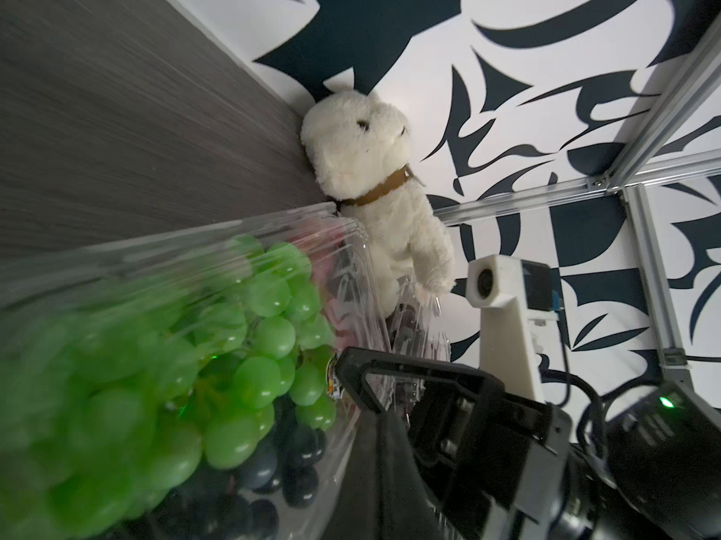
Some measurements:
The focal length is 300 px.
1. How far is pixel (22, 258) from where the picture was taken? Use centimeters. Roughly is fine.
12cm
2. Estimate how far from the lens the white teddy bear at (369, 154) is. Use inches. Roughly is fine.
12in
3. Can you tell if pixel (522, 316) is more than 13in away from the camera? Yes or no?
no
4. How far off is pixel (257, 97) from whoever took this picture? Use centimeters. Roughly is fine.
26cm
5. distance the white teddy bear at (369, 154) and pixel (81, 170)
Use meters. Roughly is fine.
0.22m
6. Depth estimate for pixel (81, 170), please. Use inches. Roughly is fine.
6in
